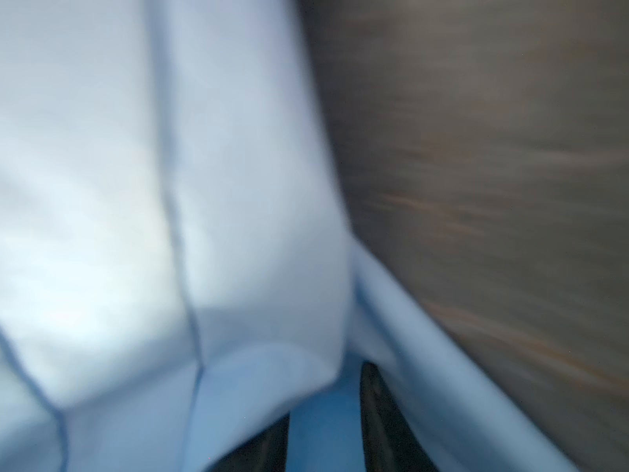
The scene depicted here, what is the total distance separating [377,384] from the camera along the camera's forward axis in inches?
3.19

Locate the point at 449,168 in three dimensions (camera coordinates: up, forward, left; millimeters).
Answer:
(13, 55, -29)

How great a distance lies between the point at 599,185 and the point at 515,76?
2.2 cm

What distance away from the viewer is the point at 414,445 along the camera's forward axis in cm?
6.1

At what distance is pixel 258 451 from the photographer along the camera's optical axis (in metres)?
0.067

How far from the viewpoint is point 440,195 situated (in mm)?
59

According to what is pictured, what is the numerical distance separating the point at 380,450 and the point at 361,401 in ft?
0.054

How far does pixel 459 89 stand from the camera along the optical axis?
48 mm

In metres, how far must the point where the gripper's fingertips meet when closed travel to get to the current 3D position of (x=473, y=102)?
0.090

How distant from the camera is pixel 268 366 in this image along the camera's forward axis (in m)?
0.082

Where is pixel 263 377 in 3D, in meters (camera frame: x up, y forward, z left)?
(-0.039, 0.080, 0.015)

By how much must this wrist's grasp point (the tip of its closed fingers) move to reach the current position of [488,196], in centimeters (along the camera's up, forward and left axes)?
(5.5, -4.4, -3.3)

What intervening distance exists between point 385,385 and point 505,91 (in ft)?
0.252

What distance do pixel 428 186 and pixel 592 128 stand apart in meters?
0.027

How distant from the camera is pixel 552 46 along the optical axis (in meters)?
0.040

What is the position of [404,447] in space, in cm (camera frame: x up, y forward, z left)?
(-4.5, 6.1, -2.1)

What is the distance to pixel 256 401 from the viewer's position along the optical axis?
7.8 centimetres

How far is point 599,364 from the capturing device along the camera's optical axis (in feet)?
0.163
